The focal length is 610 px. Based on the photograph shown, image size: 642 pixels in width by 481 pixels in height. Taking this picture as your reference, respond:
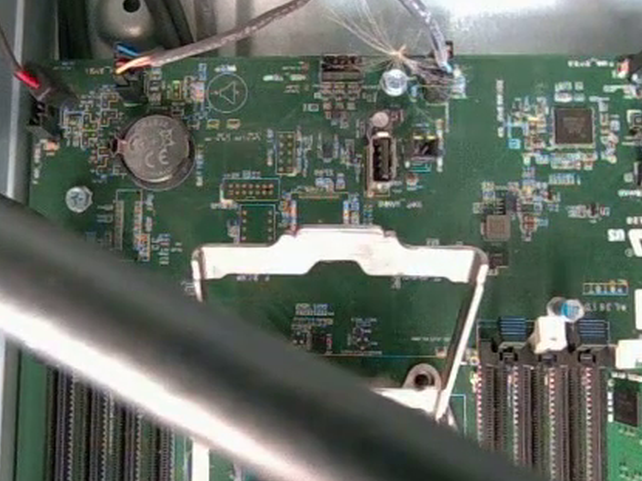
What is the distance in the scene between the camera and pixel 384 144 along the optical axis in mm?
173

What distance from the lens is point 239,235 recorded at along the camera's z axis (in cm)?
18.0

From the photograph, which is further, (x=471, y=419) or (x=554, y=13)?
(x=554, y=13)

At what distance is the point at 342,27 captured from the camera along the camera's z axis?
0.659 ft

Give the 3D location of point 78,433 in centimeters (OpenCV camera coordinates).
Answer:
(-7.0, 5.6, 16.7)

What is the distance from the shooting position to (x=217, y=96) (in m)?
0.18

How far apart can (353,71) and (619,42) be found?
89mm

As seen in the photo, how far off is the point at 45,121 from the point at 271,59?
0.07 m

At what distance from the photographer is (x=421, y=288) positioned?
0.588 ft

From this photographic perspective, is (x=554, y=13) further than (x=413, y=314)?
Yes

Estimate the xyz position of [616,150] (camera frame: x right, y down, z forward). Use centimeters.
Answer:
(8.5, -2.6, 18.7)

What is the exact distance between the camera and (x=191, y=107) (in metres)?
0.18

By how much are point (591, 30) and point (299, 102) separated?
9.8 cm

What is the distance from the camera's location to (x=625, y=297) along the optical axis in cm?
18.2

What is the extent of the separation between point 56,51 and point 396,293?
0.449 feet

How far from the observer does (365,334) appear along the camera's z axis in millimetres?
177

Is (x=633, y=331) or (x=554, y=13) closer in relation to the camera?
(x=633, y=331)

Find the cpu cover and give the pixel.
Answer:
[336, 255]
